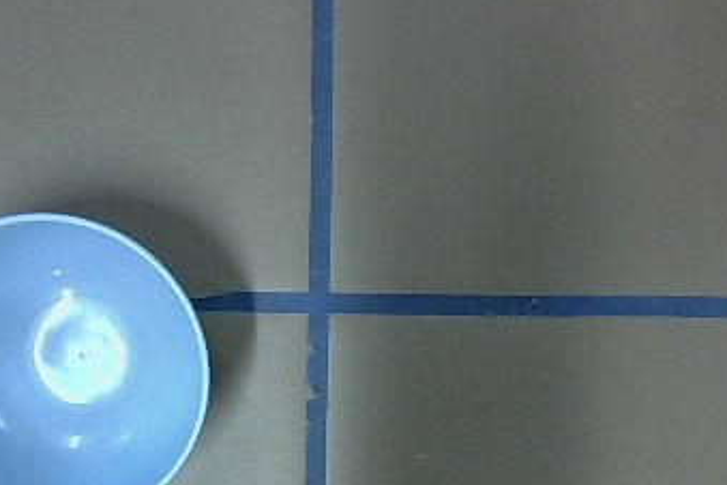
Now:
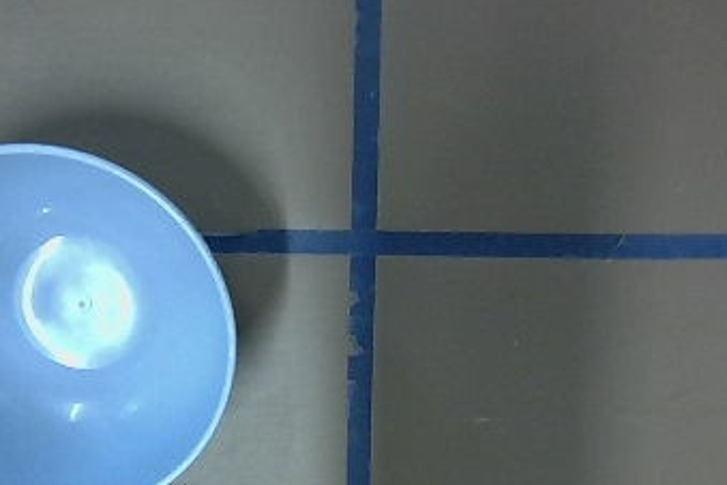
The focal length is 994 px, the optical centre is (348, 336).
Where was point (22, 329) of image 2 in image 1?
[32, 373]
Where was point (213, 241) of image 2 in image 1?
[194, 300]
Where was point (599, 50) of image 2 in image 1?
[508, 147]
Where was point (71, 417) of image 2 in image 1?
[71, 446]
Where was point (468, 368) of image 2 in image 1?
[408, 410]
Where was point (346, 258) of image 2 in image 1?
[305, 316]
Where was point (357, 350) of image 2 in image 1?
[313, 395]
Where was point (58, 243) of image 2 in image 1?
[65, 302]
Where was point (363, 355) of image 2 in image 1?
[319, 399]
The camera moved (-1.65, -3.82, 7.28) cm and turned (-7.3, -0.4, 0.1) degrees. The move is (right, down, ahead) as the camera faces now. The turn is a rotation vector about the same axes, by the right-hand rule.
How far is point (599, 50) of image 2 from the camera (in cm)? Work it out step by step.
Match in image 1: (508, 147)
Lens distortion: small
Corrected for the turn = (508, 147) rotated by (7.3, 0.4, -0.1) degrees = (520, 11)
Disparity in x = 520 − 599 = -79 px
Pixels from centre = 520 − 348 = 172 px
Depth = (focal length × move right − pixels from centre × move ahead) / disparity = (994 × (-1.65) − 172 × 7.28) / (-79) = (-1640.1 − 1252.16) / (-79) = -2892.26 / (-79) = 36.6 cm
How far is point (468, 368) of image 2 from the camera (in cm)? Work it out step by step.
Match in image 1: (408, 410)
Lens distortion: small
Corrected for the turn = (408, 410) rotated by (7.3, 0.4, -0.1) degrees = (415, 283)
Disparity in y = 283 − 368 = -85 px
Pixels from centre = 283 − 336 = -53 px
Depth = (focal length × move down − pixels from centre × move ahead) / disparity = (994 × (-3.82) − (-53) × 7.28) / (-85) = (-3797.08 − (-385.84)) / (-85) = -3411.24 / (-85) = 40.1 cm
